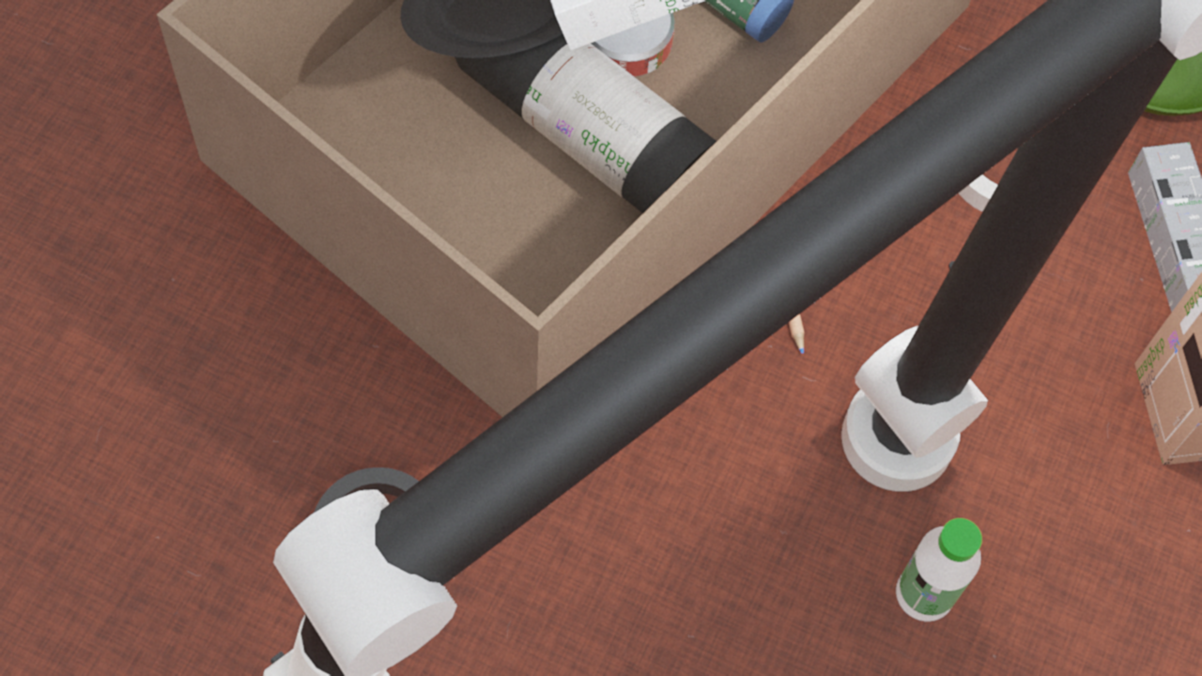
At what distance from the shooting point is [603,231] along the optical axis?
63.72 inches

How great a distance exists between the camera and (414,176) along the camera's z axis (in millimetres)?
1634

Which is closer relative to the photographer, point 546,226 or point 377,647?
point 377,647

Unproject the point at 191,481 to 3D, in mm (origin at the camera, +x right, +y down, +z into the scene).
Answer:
(-333, 116, 1508)

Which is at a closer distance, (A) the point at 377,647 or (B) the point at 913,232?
(A) the point at 377,647

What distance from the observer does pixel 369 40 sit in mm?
1693

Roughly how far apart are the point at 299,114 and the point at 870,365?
570 millimetres

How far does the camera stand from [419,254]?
140.2 centimetres

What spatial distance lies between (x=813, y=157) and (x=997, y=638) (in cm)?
45.1

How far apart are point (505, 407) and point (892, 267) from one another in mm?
367

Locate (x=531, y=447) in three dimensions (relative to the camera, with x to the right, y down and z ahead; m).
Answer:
(-0.037, 0.059, 0.993)

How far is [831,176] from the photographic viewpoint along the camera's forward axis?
3.267 feet

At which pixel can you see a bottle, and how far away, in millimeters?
[940,570], 1391 millimeters

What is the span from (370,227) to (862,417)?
0.428 meters

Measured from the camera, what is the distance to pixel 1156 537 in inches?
59.89

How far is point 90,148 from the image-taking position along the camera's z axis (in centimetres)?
163.6

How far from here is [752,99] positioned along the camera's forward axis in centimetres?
168.3

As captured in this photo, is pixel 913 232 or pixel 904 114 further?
pixel 913 232
